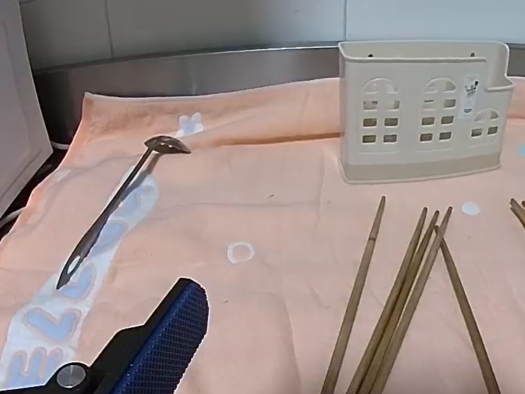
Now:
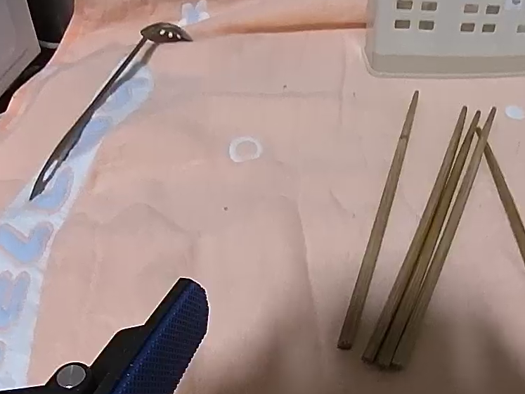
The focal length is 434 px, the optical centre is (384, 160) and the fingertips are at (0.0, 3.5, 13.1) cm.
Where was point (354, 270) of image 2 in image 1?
[329, 350]
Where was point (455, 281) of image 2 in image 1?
[412, 353]
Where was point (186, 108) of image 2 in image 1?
[188, 216]
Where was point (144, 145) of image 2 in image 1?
[155, 248]
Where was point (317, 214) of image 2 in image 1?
[299, 306]
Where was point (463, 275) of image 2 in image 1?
[419, 348]
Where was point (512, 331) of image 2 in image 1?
[460, 391]
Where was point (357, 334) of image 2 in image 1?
out of view
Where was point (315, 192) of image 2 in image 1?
[297, 288]
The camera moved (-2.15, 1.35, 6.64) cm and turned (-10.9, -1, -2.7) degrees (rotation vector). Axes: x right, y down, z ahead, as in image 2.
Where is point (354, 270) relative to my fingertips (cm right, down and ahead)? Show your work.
Match in image 1: (329, 350)
Lens distortion: too large to triangulate
Depth ≈ 24.2 cm
Right of the camera ≈ -1.7 cm
Down from the camera ≈ 6.3 cm
From the fingertips = (right, down, depth) - fingertips = (-1.7, 6.3, 24.2) - (0.0, 3.5, 13.1) = (-1.7, 2.8, 11.1) cm
Between the fingers? no
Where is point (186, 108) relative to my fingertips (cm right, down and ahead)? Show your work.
Match in image 1: (188, 216)
Lens distortion: too large to triangulate
Depth ≈ 33.0 cm
Right of the camera ≈ -16.4 cm
Down from the camera ≈ -4.3 cm
From the fingertips = (right, down, depth) - fingertips = (-16.4, -4.3, 33.0) - (0.0, 3.5, 13.1) = (-16.4, -7.8, 19.9) cm
Between the fingers? no
